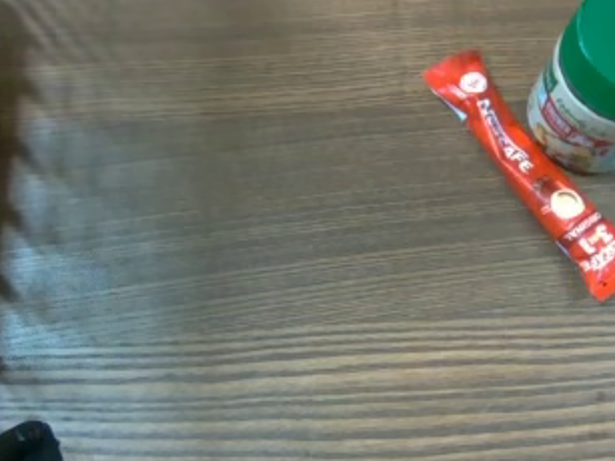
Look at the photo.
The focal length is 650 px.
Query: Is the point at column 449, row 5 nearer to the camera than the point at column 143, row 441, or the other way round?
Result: point at column 143, row 441
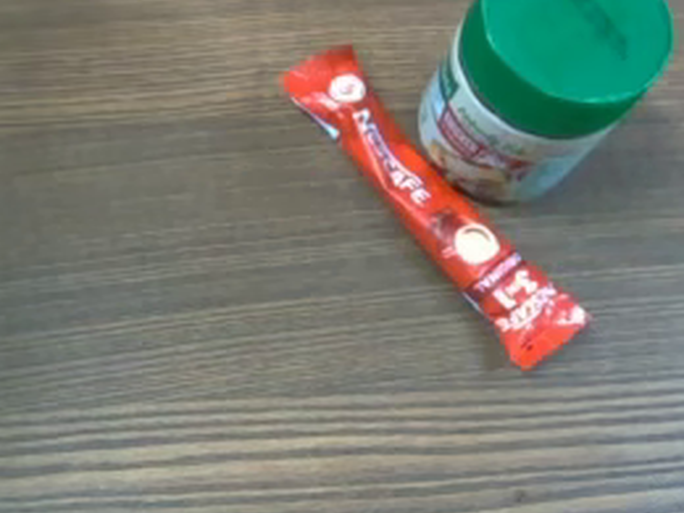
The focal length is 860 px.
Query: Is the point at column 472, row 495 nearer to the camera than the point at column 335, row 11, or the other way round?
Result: point at column 472, row 495
